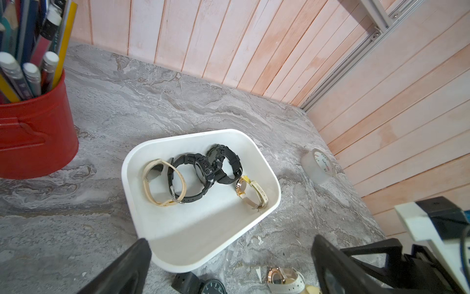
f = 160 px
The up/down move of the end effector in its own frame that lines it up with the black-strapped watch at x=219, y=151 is 5 cm down.
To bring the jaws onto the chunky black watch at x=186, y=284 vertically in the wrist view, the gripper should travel 13 cm down.
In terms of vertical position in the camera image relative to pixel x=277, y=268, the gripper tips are further up.
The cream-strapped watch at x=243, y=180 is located 23 cm from the end effector's fingertips.
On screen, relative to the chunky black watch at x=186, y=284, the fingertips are higher.
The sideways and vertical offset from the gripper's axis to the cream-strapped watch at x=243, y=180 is 3 cm right and 11 cm down.
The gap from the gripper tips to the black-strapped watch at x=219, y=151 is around 21 cm.
